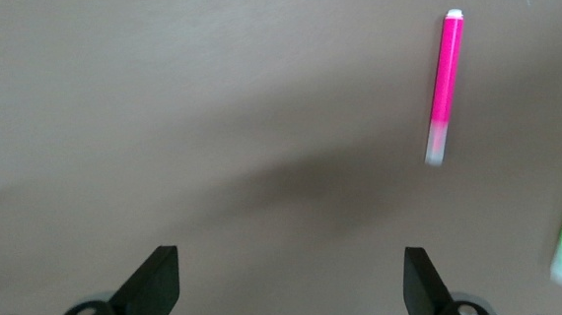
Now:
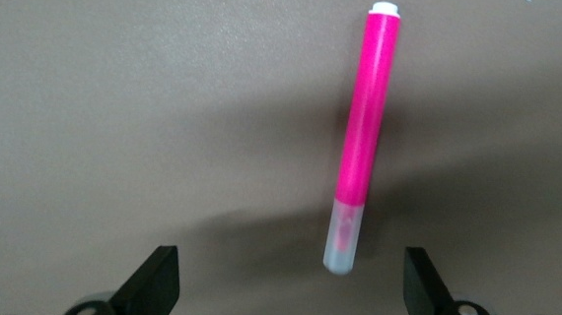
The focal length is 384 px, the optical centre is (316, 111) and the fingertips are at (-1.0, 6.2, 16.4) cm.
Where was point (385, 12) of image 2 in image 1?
[456, 17]
